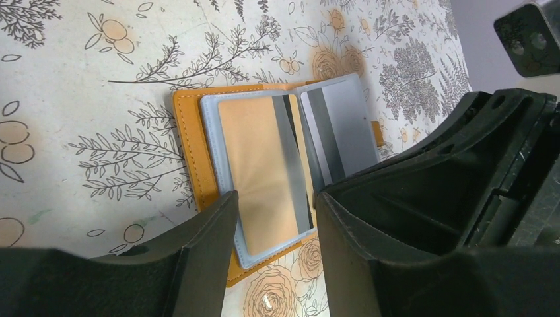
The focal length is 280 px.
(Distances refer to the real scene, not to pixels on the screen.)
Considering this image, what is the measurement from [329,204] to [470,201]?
0.08m

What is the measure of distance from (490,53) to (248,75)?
0.49 m

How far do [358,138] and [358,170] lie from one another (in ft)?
0.08

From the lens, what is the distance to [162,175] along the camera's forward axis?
5.37 inches

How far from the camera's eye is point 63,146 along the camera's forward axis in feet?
0.37

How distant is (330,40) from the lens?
0.776 ft

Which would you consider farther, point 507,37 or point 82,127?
point 507,37

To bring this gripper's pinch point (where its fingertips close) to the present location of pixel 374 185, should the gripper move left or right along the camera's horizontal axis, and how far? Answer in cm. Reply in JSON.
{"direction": "right", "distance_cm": 5.6}

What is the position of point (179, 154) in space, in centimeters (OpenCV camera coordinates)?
(-5.1, -0.4, 14.3)

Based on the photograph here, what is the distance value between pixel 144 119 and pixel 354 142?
0.14 metres

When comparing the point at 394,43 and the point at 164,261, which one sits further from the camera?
the point at 394,43

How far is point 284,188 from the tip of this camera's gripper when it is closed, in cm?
2.2

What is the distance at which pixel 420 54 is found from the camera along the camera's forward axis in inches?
13.84

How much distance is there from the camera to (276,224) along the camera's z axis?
16.6 cm

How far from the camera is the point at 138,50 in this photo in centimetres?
13.6

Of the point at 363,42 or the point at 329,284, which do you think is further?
the point at 363,42

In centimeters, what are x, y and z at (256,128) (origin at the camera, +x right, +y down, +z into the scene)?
(-1.4, -1.9, 16.1)

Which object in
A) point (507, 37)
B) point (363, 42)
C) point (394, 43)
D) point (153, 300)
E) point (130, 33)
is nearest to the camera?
point (153, 300)

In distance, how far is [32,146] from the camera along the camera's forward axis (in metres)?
0.11

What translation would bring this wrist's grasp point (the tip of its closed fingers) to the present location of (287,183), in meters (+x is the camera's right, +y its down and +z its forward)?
(0.006, -0.006, 0.023)

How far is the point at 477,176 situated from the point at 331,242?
0.10 m

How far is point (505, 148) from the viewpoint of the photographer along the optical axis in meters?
0.14

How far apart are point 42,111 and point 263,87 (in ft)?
0.36

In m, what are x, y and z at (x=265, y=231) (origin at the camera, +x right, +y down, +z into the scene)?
(-0.009, 0.040, 0.161)

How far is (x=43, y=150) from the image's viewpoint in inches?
4.29

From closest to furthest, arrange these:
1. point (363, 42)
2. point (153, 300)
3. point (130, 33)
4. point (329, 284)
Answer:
point (153, 300) → point (329, 284) → point (130, 33) → point (363, 42)

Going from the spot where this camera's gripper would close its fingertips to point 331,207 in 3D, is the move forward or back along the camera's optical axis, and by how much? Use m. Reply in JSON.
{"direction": "back", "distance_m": 0.030}
